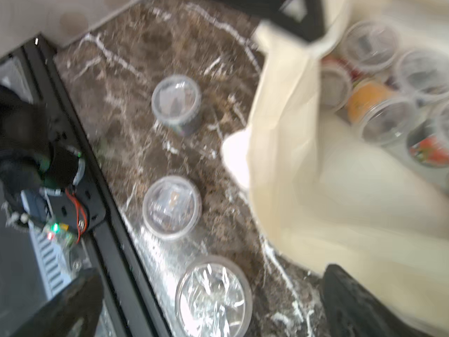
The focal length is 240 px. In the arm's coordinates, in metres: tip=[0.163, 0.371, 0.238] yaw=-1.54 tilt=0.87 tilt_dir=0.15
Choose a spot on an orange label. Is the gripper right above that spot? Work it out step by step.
Orange label: pixel (370, 92)
Where the gripper would land: (236, 261)
Offset right in the picture ≈ 0.170 m
Offset up in the picture ≈ 0.177 m
Picture right, in the arm's axes = (cos(yaw), sin(yaw)) = (cos(-1.54), sin(-1.54)) = (0.031, -1.000)
Picture up, in the arm's axes = (-sin(yaw), cos(yaw)) = (1.000, 0.031)
Move = offset right * picture right + offset up * picture up = 0.170 * (0.031, -1.000) + 0.177 * (1.000, 0.031) = (0.182, -0.165) m
New position = tip + move = (0.163, 0.371) + (0.182, -0.165) = (0.345, 0.206) m
Length of the move = sqrt(0.182^2 + (-0.165)^2) = 0.246 m
Lined up (within 0.02 m)? 0.246 >= 0.02, so no
